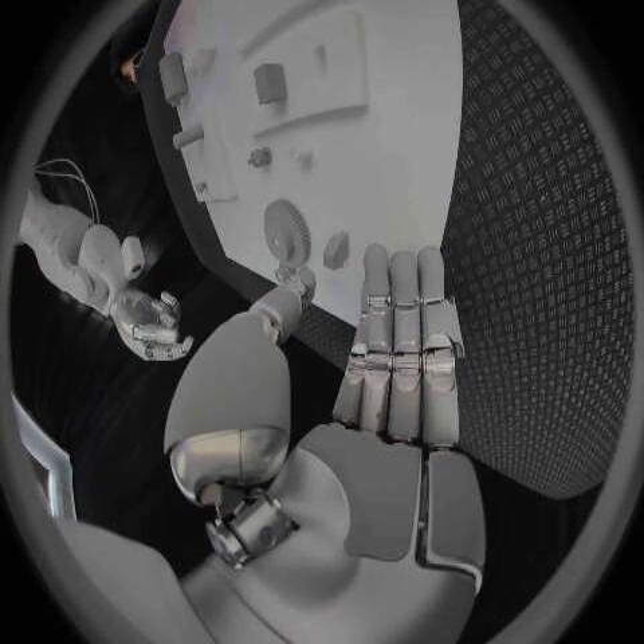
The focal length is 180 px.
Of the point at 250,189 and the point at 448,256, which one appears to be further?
the point at 250,189

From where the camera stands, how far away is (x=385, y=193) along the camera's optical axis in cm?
10.2

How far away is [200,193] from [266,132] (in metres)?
0.156

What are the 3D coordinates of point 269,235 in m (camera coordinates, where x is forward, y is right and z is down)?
(0.174, -0.058, -0.072)

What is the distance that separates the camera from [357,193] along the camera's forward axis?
11.3cm

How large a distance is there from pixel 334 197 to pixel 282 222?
5.5 centimetres

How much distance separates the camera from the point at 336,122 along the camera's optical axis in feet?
0.294

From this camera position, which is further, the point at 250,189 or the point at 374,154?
the point at 250,189

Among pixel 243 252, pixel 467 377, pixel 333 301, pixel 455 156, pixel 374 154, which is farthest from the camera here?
pixel 243 252

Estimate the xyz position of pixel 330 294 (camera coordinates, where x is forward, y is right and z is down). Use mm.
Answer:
(195, 5, -24)

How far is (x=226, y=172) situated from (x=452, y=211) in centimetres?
23.0

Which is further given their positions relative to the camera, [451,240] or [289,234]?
[289,234]

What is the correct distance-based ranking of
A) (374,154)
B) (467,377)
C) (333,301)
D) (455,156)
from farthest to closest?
(333,301)
(467,377)
(374,154)
(455,156)

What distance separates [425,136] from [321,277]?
0.459 ft

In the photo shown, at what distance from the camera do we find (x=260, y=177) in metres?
0.156

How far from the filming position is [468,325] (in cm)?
11.4

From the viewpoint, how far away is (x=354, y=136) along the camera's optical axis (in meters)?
0.090

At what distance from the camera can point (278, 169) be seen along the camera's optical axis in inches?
5.45

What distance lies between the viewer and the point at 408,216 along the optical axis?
101 millimetres

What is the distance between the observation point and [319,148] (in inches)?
4.20

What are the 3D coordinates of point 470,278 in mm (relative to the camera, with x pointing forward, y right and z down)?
(97, 96, -24)

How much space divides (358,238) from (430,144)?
0.248 feet

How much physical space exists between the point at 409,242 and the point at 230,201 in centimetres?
23.6
